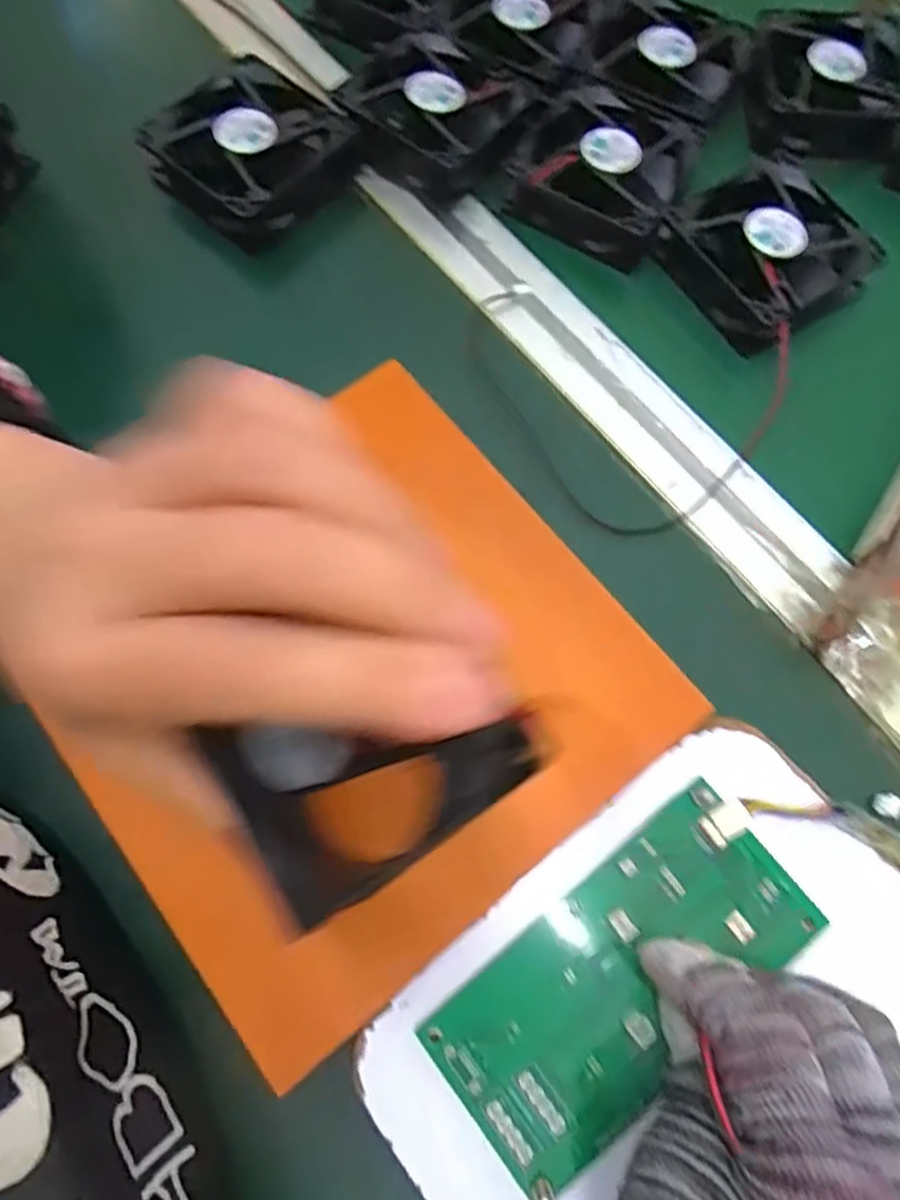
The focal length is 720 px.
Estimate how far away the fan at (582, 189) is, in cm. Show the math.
Edge pixels: (524, 137), (670, 210)
Physical size ~ 8.5 cm
Apparent size = sqrt((670 - 524)**2 + (210 - 137)**2) = 163 px
Depth = focal length * physical size / apparent size = 720 * 8.5 / 163 = 37.5 cm
